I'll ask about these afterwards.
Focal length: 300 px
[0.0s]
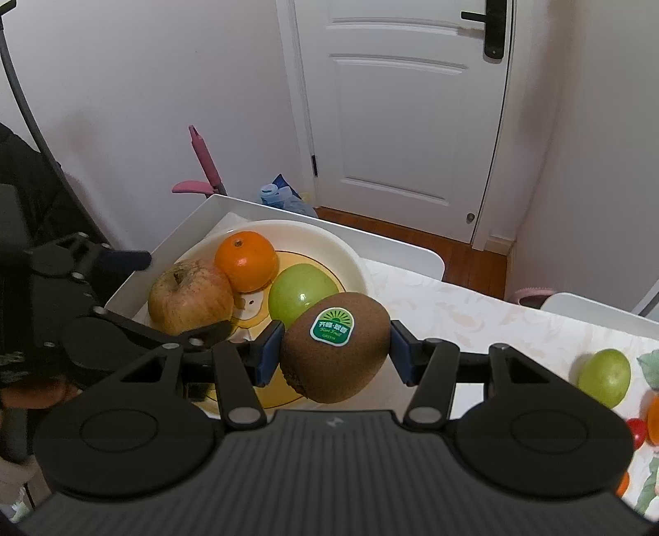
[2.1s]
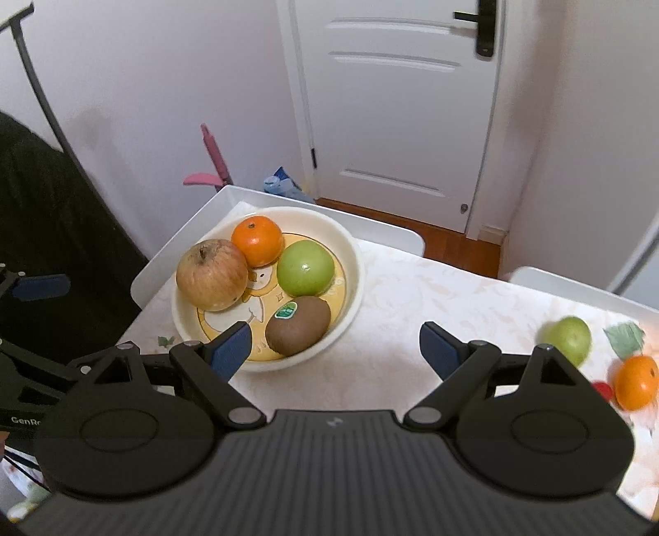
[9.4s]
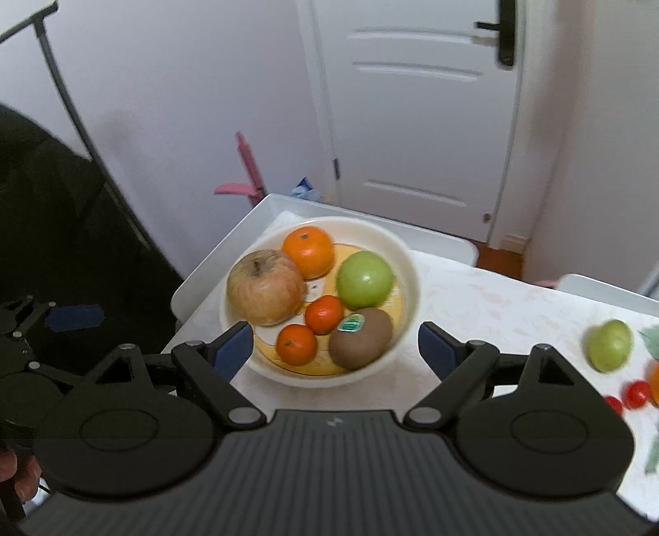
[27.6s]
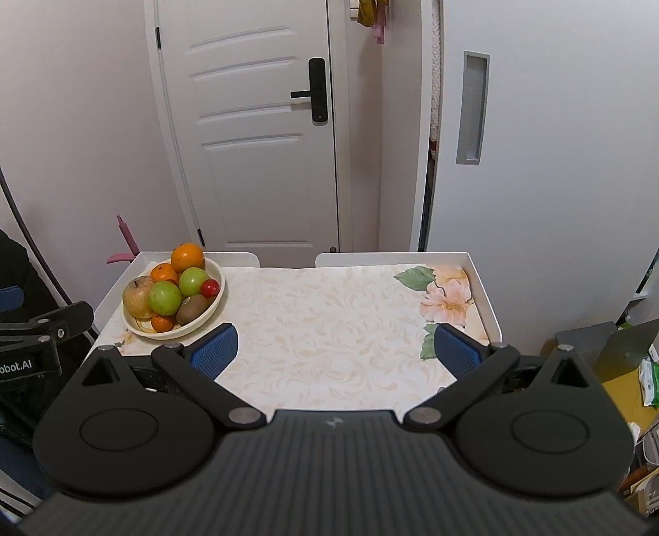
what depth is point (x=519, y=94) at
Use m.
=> 0.400 m
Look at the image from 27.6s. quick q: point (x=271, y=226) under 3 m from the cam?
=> yes
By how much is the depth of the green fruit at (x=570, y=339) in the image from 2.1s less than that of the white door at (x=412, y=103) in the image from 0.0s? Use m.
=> 0.764 m
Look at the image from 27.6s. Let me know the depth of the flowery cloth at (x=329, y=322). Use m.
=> 0.452 m
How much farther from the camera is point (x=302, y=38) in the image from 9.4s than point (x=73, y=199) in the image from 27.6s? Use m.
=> 0.259 m
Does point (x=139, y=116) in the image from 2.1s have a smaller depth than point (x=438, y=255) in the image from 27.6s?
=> no
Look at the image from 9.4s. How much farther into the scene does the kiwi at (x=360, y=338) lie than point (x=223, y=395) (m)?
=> 0.173 m
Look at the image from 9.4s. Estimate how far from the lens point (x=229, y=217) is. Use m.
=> 0.983 m
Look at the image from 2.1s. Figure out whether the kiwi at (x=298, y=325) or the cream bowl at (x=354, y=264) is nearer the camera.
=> the kiwi
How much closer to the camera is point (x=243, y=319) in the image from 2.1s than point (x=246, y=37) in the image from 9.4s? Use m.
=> 0.473 m
